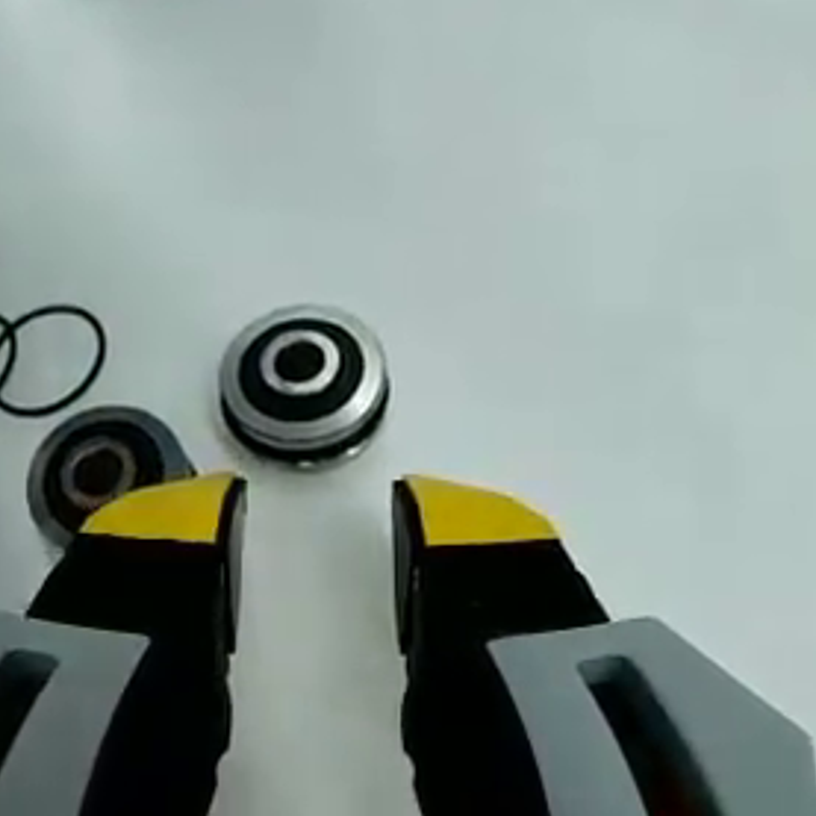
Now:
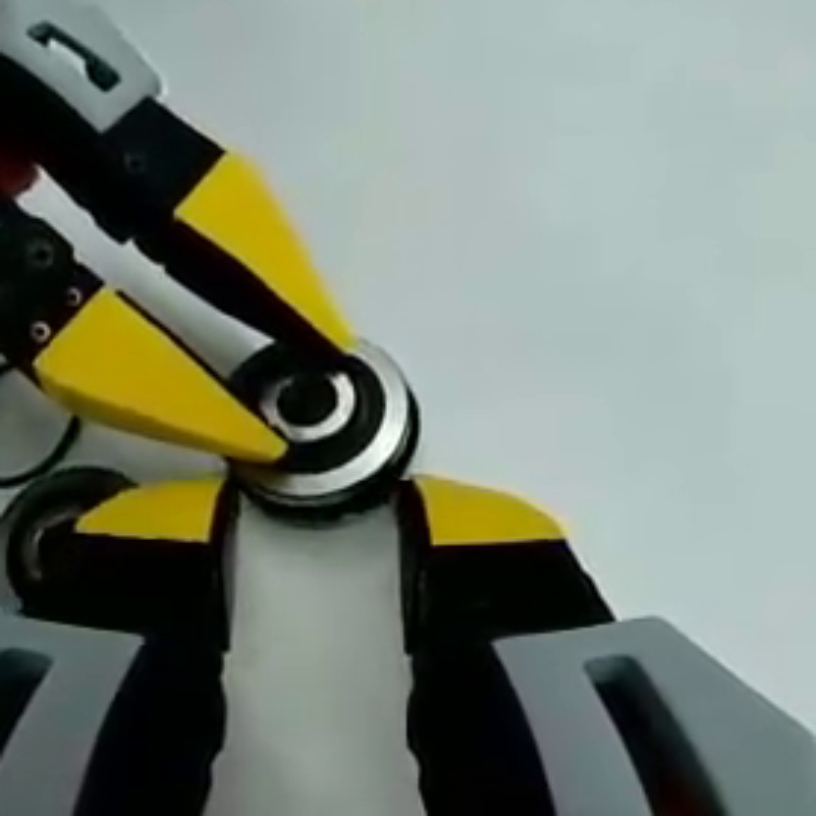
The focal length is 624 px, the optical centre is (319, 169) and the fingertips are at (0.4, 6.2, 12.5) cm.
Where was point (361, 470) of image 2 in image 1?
[340, 421]
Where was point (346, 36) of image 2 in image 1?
[376, 35]
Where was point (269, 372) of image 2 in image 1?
[268, 334]
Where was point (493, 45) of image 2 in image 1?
[514, 59]
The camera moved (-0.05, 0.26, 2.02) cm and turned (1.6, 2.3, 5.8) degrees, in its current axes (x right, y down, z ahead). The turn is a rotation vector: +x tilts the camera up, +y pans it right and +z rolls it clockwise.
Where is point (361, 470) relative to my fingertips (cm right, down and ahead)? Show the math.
Same point in image 1: (340, 421)
Lens distortion: too large to triangulate
Depth ≈ 11.3 cm
Right of the camera ≈ 0.8 cm
Down from the camera ≈ 6.0 cm
Offset = (right, down, depth) - fingertips = (0.8, 6.0, 11.3) - (0.4, 6.2, 12.5) = (0.4, -0.2, -1.2) cm
Would closing now pinch that exact spot? yes
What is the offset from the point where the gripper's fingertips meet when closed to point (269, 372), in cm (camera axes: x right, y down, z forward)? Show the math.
Same point in image 1: (268, 334)
Lens distortion: too large to triangulate
Depth ≈ 13.1 cm
Right of the camera = (x - centre x) * depth / focal length = (269 - 319) * 13.1 / 624 = -1.0 cm
Down from the camera = (y - centre y) * depth / focal length = (372 - 169) * 13.1 / 624 = 4.3 cm
Offset = (right, down, depth) - fingertips = (-1.0, 4.3, 13.1) - (0.4, 6.2, 12.5) = (-1.4, -1.9, 0.6) cm
Would closing now pinch that exact spot? maybe
